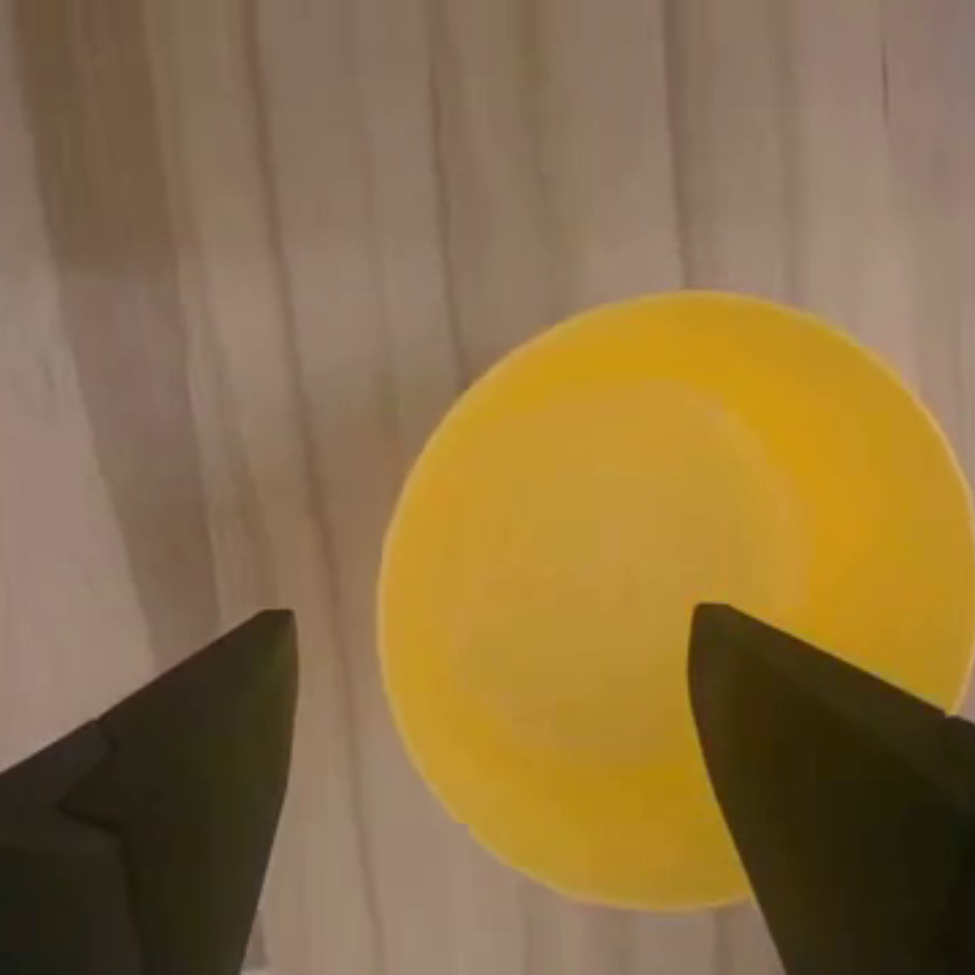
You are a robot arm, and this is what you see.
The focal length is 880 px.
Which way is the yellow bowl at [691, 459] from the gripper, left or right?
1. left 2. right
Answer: 2
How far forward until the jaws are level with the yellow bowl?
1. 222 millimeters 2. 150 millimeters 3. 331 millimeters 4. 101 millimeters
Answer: 4
